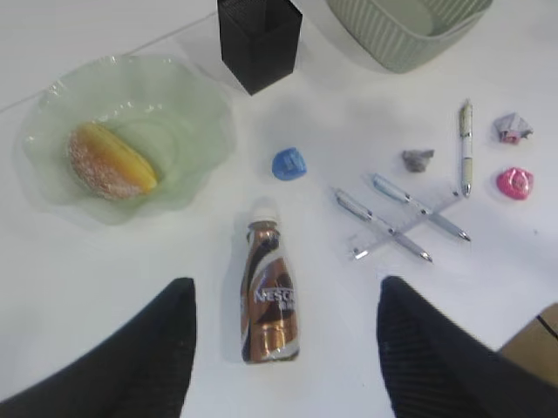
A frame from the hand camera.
I need the width of the coffee bottle at (268,308).
5.2 cm
Need to know how long the coffee bottle at (268,308) is before moving on.
It's 15.8 cm long.
Estimate how far from the lens the pale green plate at (161,108) is.
Around 54.6 cm.
I want the one farther from the camera, the coffee bottle at (268,308) or the pen holder at (260,58).
It would be the pen holder.
